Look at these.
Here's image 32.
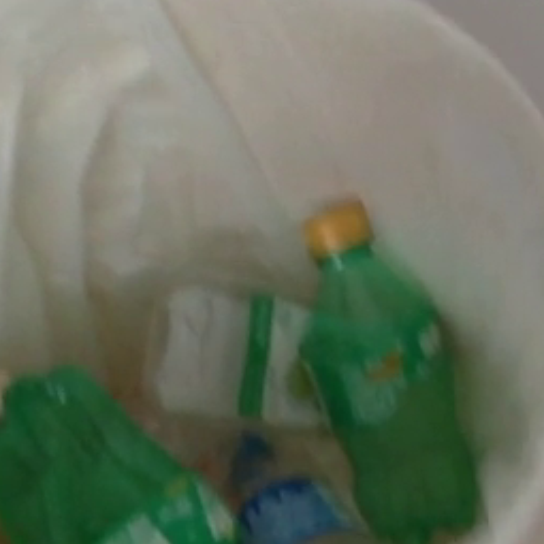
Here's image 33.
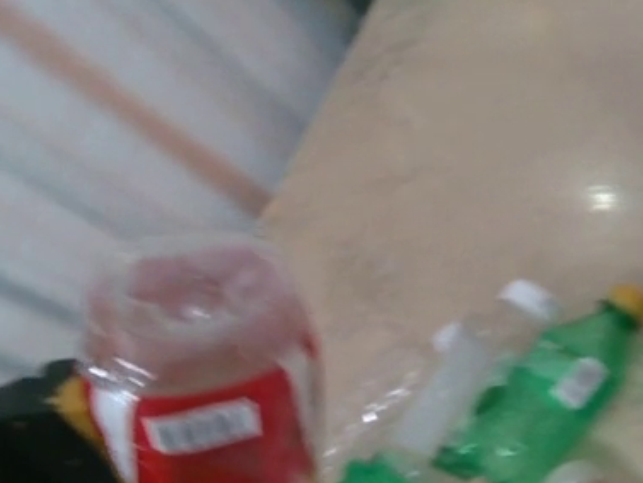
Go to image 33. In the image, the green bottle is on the right.
